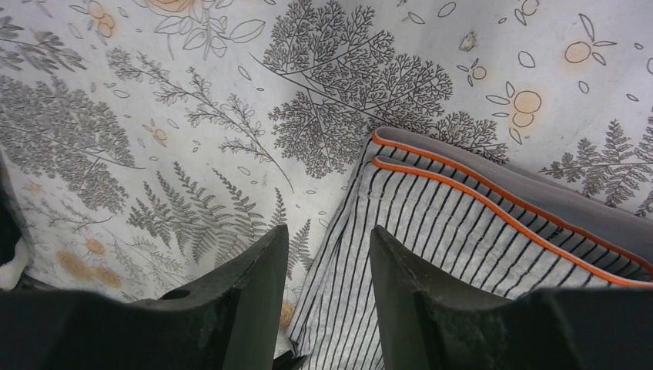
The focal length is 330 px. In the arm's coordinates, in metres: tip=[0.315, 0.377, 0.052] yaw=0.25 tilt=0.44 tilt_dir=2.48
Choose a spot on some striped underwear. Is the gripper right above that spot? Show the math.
Striped underwear: pixel (490, 238)
Spot straight below the gripper: (349, 184)
Error right in the image ≈ 0.075 m
Error up in the image ≈ -0.014 m
Image right, in the arm's axes = (cos(yaw), sin(yaw)) = (cos(0.25), sin(0.25)) = (0.969, 0.247)
Image up, in the arm's axes = (-sin(yaw), cos(yaw)) = (-0.247, 0.969)
Move = error right × image right + error up × image up = 0.075 × (0.969, 0.247) + (-0.014) × (-0.247, 0.969) = (0.076, 0.005) m
New position = tip + move = (0.315, 0.377) + (0.076, 0.005) = (0.391, 0.382) m
Distance to move = √(0.076² + 0.005²) = 0.076 m
Lined up (within 0.02 m)? 0.076 ≥ 0.02, so no
